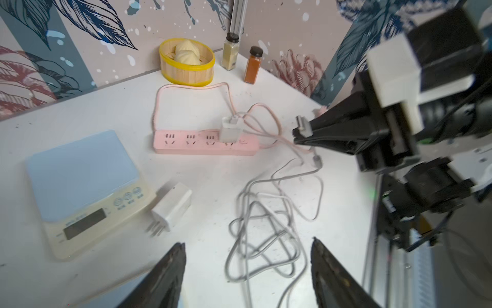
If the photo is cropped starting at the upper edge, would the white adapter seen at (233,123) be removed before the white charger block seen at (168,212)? yes
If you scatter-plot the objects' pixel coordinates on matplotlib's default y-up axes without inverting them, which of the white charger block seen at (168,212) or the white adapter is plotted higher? the white charger block
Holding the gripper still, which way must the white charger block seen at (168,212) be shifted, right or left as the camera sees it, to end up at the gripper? right
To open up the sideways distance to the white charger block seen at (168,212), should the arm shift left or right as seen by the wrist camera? right
